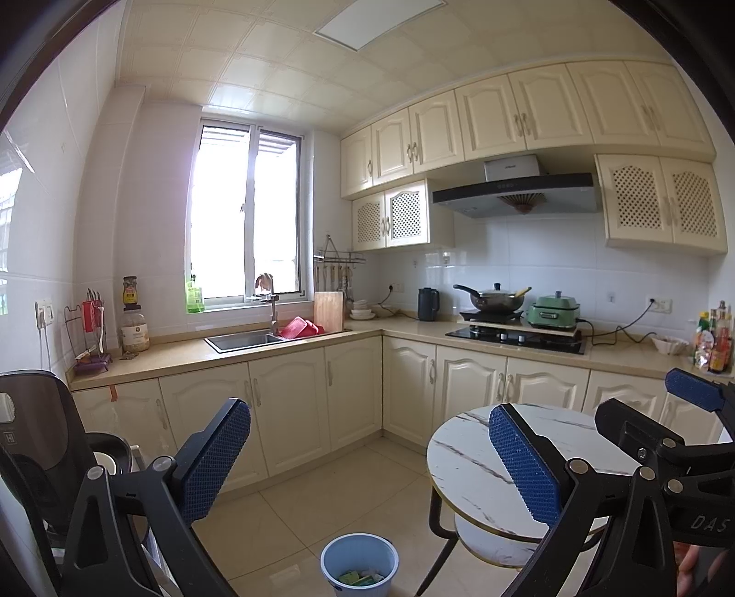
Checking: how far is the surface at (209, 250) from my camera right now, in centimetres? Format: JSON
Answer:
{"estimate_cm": 178}
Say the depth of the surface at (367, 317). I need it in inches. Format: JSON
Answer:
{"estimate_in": 91}
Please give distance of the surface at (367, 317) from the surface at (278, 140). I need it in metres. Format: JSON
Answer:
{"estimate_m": 1.67}
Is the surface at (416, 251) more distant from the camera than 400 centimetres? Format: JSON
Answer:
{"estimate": false}
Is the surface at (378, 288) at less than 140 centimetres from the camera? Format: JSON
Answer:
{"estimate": false}
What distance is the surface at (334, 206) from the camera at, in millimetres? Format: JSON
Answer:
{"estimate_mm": 2331}
